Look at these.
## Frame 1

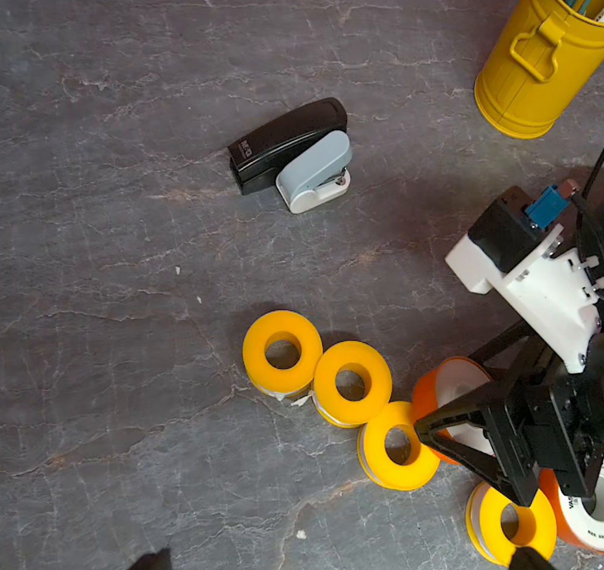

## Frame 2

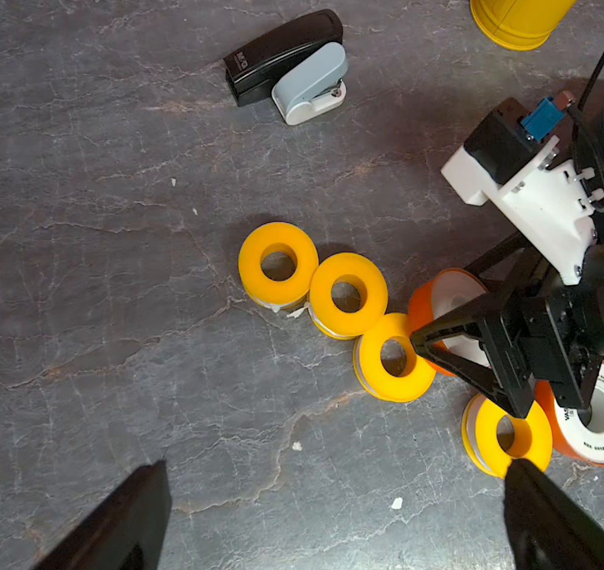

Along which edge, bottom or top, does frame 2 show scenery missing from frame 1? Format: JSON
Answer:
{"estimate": "bottom"}
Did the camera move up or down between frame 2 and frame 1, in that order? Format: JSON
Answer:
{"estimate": "up"}
